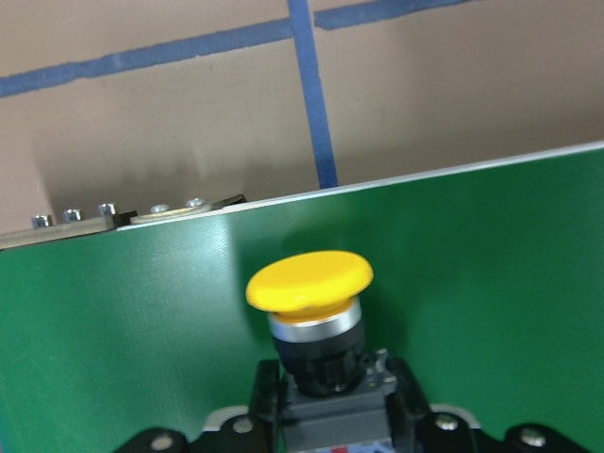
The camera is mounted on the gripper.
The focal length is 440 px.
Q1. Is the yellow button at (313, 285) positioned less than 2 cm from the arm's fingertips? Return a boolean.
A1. False

